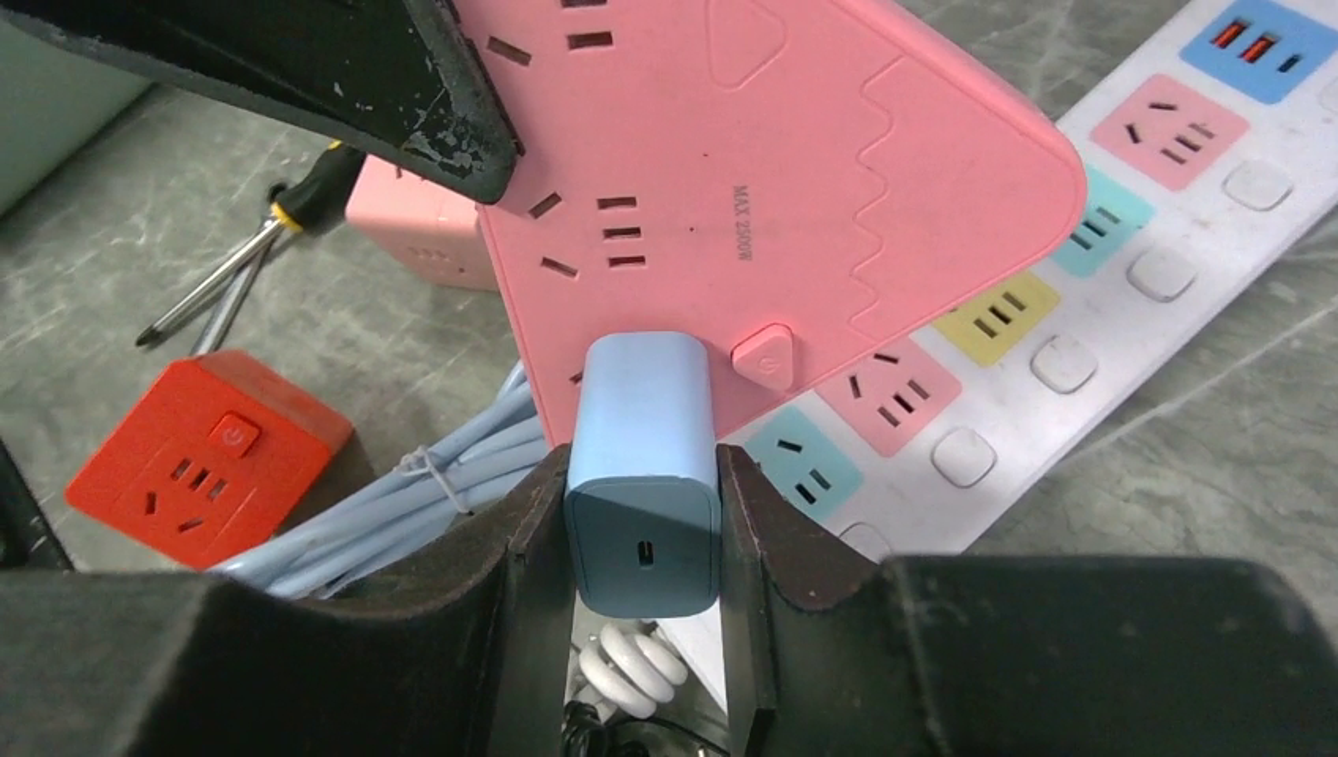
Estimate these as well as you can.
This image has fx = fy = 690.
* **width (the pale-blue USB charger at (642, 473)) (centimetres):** 2.5
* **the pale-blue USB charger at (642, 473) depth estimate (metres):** 0.112
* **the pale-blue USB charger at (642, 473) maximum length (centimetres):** 5.5
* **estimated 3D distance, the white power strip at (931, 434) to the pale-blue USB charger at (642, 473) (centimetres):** 12.7
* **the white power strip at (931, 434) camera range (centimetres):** 20.8
